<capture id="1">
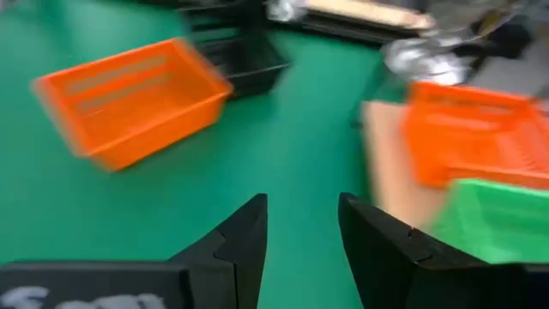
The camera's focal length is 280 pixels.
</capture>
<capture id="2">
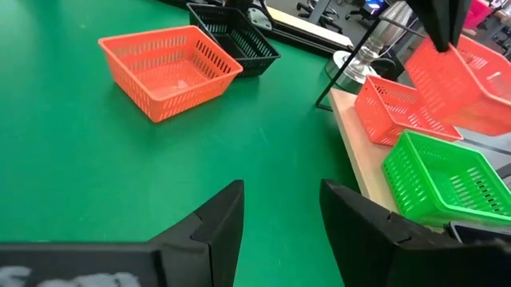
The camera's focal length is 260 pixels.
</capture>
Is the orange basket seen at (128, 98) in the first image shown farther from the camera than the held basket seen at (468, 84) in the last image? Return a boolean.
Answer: true
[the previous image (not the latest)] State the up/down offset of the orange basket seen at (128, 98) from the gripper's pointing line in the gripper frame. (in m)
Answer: up: 0.004 m
